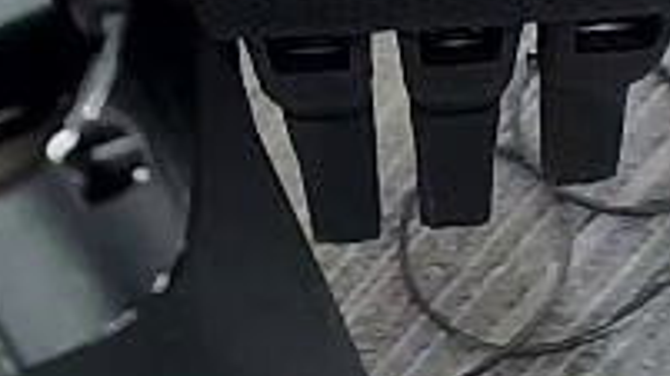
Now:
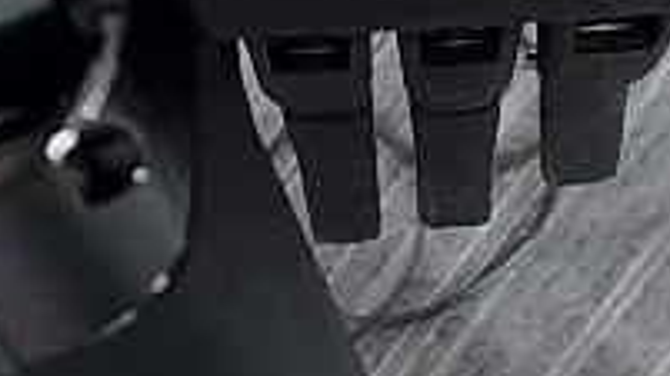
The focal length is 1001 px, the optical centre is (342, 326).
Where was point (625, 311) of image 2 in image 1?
out of view
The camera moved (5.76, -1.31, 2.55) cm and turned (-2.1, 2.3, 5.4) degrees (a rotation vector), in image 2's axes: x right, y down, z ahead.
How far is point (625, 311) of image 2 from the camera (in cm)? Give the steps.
In image 1: out of view, so can't triangulate
Estimated depth ~ 55.6 cm
